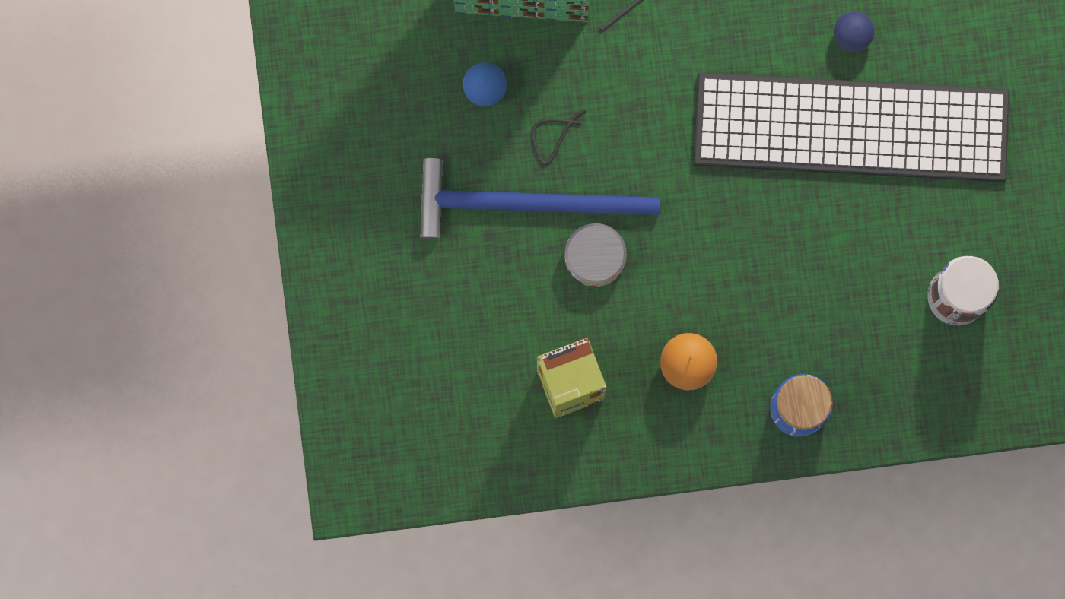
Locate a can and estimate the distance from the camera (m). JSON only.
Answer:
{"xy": [595, 255], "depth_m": 4.139}

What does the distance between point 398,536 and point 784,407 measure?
93.4 centimetres

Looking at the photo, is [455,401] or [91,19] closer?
[455,401]

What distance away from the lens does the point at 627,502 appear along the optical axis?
15.653 ft

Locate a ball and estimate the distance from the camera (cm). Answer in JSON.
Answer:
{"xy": [853, 31], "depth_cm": 415.5}

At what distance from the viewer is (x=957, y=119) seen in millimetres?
4179

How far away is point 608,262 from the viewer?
4.138 metres

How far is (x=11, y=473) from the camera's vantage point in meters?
4.779

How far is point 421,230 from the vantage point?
4163 millimetres

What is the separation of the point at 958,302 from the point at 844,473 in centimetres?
79.7

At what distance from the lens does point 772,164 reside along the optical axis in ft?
13.699

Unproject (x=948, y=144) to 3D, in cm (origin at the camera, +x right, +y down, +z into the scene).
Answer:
(57.8, -21.5, 417.8)

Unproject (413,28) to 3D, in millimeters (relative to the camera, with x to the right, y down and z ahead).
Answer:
(-167, -380, 4214)

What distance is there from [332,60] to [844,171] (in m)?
0.732

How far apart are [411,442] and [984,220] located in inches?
33.57

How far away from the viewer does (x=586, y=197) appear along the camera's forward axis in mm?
4161

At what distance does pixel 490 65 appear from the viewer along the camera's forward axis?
4157 millimetres

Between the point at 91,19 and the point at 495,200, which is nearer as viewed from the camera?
the point at 495,200
